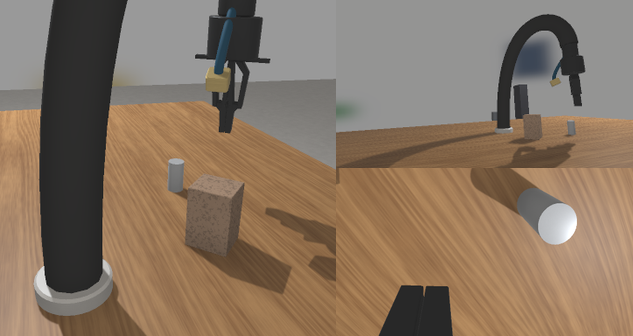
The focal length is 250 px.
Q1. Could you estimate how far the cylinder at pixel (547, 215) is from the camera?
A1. About 159 mm.

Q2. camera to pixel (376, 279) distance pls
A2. It's roughly 224 mm from the lens.

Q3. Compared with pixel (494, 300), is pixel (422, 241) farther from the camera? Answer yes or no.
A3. No.

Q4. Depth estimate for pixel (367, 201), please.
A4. 192 mm.

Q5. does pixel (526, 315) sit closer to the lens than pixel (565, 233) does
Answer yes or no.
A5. No.

